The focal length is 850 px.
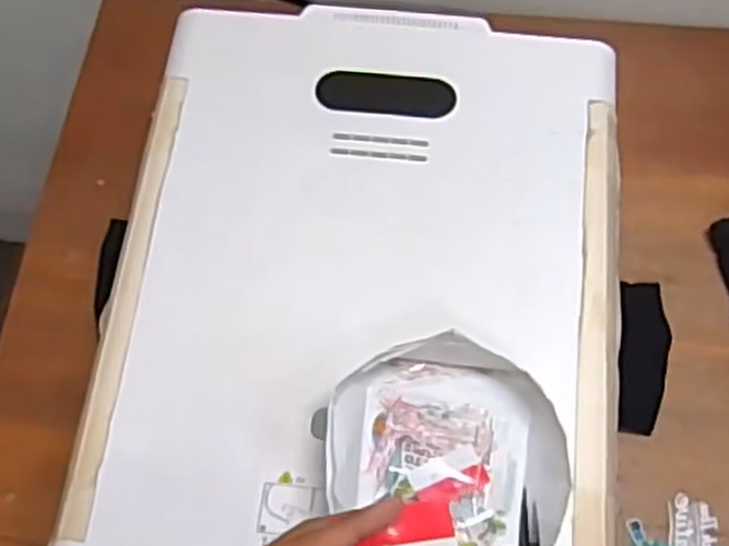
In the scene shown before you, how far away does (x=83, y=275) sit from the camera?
891mm

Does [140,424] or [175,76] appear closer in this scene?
[140,424]

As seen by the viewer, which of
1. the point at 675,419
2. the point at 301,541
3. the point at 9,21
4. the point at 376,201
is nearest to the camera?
the point at 301,541

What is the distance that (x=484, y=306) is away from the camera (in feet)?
2.233

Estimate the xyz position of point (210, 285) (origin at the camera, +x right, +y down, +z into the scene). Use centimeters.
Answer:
(-12.4, 1.0, 68.6)

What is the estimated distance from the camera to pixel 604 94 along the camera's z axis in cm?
75.9

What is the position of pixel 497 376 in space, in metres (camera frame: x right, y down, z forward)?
(0.102, 0.079, 0.642)

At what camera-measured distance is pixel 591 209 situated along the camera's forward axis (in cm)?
70.7

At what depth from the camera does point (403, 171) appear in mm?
731

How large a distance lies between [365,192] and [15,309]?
1.255ft

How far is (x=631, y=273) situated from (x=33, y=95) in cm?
177.3

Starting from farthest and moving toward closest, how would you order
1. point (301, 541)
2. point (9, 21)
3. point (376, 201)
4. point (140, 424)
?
point (9, 21) > point (376, 201) > point (140, 424) > point (301, 541)

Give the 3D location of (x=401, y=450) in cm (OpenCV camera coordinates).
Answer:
(2.7, 12.9, 60.9)

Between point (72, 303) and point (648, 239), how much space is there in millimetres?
599

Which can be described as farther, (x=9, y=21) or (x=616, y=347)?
(x=9, y=21)

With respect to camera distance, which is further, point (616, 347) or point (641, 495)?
point (641, 495)

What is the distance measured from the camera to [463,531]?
1.933 feet

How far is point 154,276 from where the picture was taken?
687 mm

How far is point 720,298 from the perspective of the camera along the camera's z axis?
0.857m

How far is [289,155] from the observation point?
29.01 inches

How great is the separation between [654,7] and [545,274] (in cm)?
59.3

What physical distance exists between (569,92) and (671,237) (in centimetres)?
23.0

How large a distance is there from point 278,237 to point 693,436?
17.12 inches
